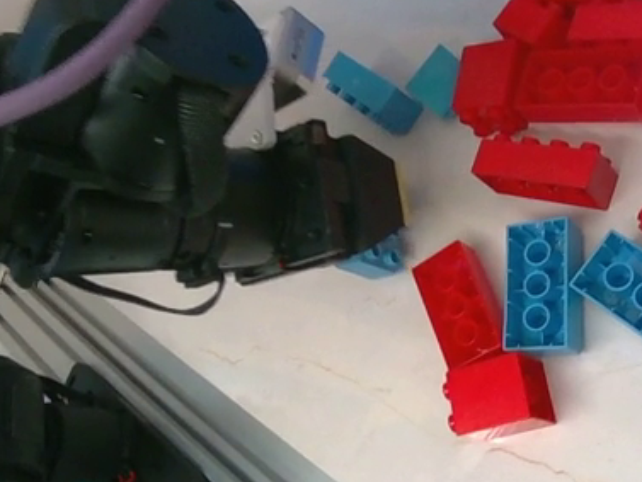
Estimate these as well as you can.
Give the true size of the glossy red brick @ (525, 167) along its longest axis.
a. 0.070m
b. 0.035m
a

